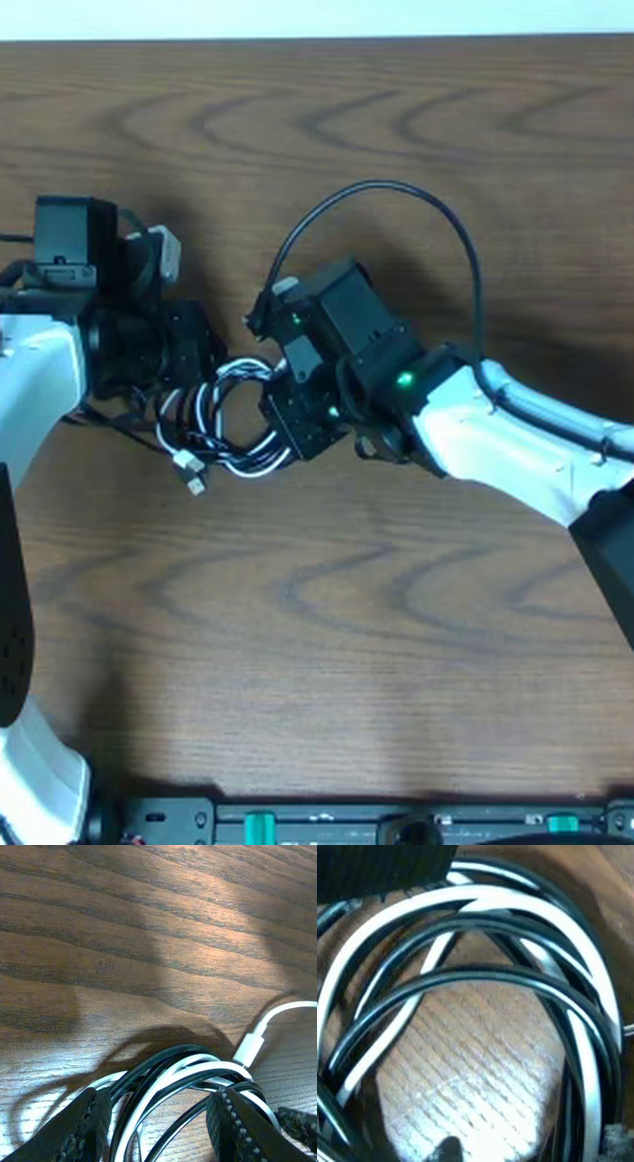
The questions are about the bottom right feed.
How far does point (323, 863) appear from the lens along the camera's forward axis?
6.8cm

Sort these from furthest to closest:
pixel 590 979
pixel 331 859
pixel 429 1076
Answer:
1. pixel 429 1076
2. pixel 590 979
3. pixel 331 859

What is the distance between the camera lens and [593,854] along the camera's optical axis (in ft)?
0.394

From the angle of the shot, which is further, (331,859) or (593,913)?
(593,913)

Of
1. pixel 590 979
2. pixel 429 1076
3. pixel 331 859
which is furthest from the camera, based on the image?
pixel 429 1076

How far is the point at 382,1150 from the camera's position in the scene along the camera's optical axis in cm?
13.4

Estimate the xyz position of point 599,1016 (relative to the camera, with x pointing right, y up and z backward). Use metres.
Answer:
(0.027, -0.003, -0.102)

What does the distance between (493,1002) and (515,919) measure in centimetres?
2.5

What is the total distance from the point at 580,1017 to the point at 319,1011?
0.244ft

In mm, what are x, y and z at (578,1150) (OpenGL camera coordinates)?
(22, -32, -100)

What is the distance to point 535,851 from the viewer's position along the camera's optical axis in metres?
0.126

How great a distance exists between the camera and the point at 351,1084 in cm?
13.5

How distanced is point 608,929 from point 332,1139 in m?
0.092

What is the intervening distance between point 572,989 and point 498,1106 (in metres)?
0.038

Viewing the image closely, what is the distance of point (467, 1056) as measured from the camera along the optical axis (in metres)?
0.127

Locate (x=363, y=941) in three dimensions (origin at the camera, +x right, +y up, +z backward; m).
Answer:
(-0.030, 0.017, -0.133)

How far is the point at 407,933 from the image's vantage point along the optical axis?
0.138 metres

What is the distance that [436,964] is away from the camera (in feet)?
0.433

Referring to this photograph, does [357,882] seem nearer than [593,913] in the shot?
Yes

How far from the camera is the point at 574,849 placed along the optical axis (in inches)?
4.81

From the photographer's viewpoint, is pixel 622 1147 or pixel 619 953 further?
pixel 619 953

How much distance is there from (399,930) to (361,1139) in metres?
0.058
